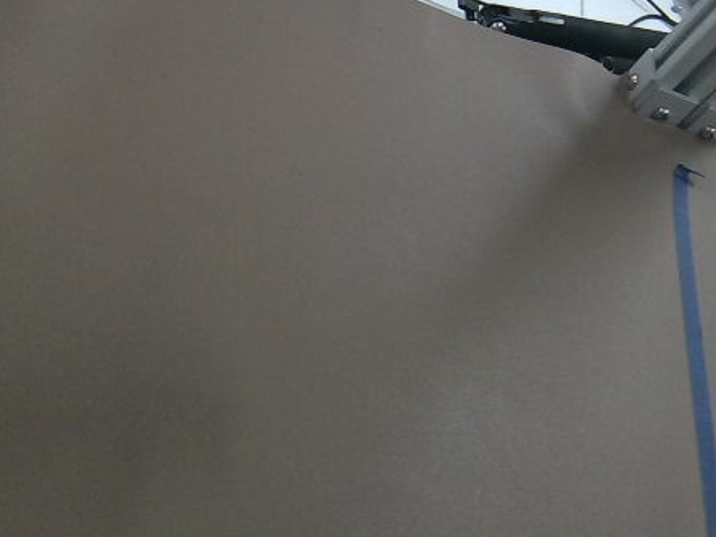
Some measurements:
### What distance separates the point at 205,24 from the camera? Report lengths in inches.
14.2

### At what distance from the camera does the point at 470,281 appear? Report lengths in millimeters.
337

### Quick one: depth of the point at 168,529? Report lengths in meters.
0.249

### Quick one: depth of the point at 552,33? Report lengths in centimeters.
52.4

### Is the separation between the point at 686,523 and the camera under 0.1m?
No

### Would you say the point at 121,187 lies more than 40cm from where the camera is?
No

